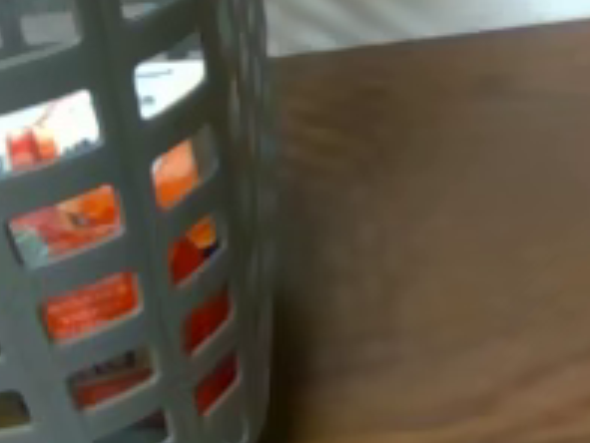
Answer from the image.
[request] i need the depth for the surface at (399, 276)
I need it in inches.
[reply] 16.4 inches
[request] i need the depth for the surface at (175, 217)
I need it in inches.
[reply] 9.0 inches
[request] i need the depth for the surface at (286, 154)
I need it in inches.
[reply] 20.6 inches
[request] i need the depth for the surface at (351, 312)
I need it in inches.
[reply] 15.9 inches
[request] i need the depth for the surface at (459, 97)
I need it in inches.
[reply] 21.4 inches
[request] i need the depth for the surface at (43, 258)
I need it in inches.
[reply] 8.5 inches
